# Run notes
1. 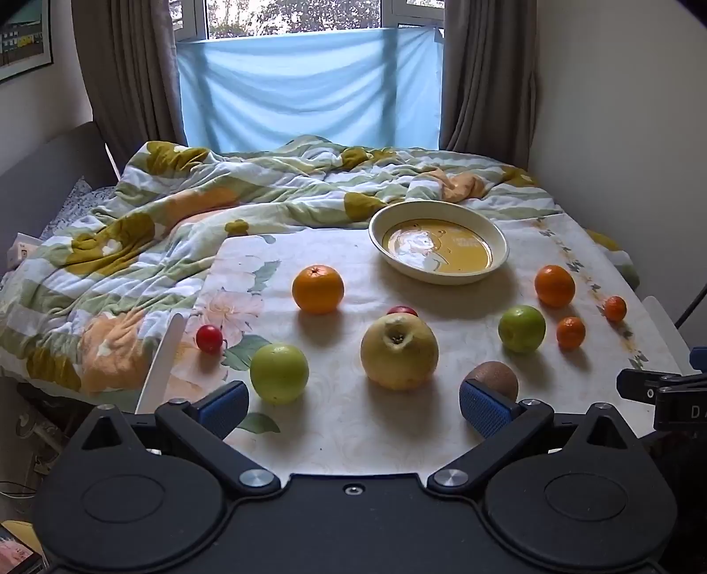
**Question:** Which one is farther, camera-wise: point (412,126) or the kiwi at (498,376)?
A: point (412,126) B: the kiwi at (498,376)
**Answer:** A

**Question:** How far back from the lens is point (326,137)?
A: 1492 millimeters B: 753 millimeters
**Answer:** A

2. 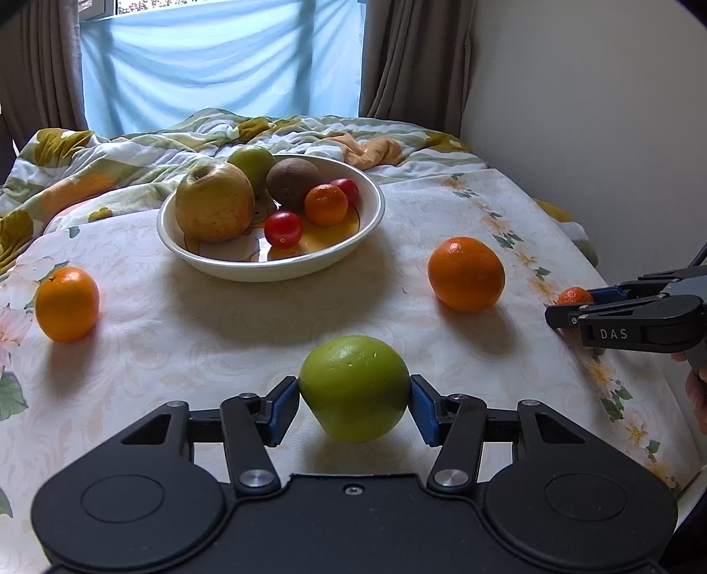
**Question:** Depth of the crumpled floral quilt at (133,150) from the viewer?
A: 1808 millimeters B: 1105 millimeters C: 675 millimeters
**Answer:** C

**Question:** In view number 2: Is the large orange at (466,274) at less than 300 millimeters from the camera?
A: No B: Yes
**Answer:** B

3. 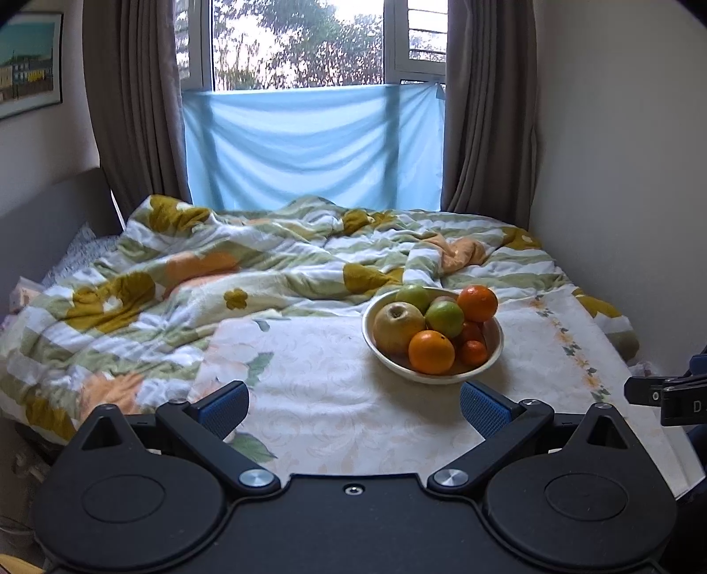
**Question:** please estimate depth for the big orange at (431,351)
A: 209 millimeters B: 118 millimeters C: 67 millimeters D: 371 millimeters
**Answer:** D

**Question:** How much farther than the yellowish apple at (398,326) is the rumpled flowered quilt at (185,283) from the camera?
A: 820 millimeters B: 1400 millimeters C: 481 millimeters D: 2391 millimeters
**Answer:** C

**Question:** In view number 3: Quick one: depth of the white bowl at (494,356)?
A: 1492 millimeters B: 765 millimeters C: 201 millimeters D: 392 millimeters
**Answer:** D

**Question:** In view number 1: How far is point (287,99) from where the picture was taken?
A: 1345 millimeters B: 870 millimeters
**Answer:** A

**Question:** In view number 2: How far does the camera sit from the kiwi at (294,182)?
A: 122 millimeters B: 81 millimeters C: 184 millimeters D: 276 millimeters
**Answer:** D

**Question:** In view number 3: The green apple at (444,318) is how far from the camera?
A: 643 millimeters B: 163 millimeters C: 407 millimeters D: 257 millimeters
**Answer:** C

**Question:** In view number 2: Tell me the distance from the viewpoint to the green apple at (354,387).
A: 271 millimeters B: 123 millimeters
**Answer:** B

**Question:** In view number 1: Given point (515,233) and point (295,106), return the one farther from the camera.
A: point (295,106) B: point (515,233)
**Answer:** A

